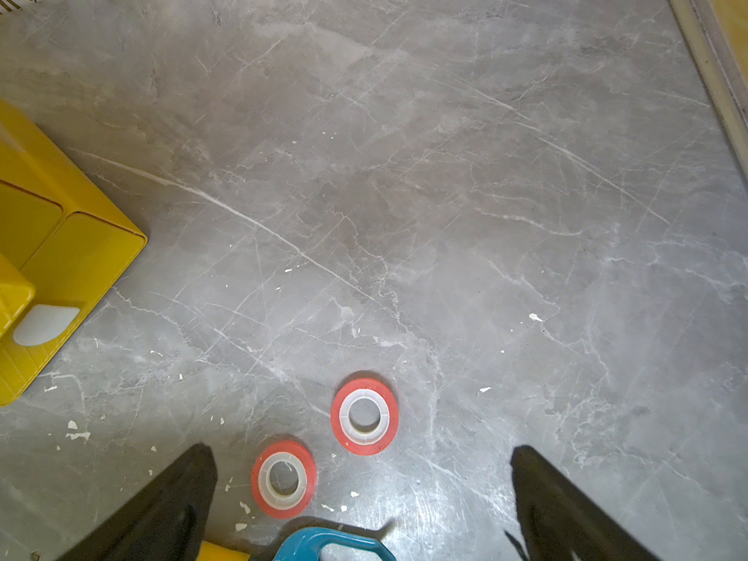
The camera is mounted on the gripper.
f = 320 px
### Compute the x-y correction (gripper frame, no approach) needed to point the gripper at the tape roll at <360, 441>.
Right by 2 mm, down by 129 mm.

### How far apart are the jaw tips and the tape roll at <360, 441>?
About 168 mm.

